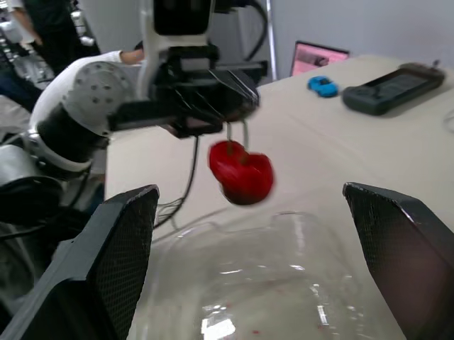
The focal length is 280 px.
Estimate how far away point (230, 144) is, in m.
0.148
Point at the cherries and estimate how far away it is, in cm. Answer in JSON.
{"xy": [240, 173], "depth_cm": 13.5}
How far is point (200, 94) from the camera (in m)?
0.160
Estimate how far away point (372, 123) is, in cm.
48.3
